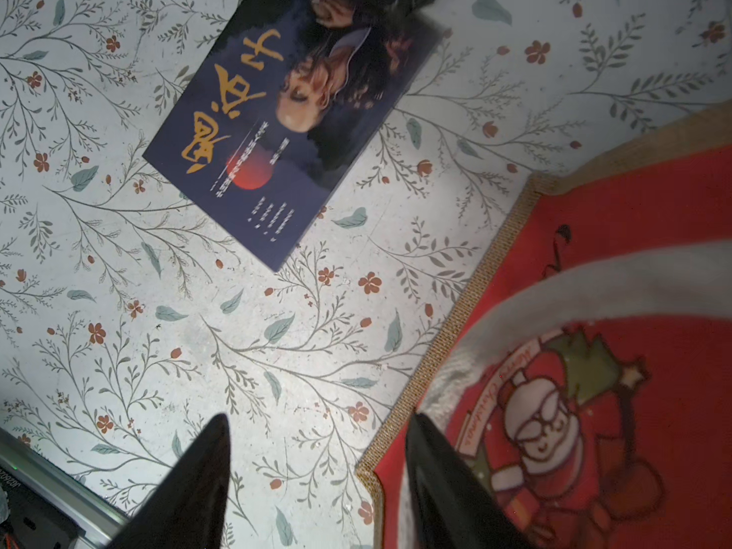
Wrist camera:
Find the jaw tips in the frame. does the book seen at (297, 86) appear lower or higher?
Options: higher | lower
higher
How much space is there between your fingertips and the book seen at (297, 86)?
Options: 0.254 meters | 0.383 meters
0.254 meters
